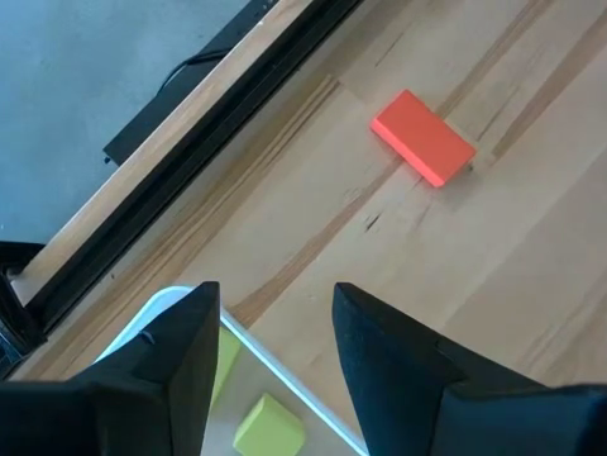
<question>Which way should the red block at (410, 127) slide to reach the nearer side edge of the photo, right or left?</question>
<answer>Right</answer>
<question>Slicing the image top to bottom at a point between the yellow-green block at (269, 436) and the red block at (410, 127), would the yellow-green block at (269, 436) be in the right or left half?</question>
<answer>Left</answer>
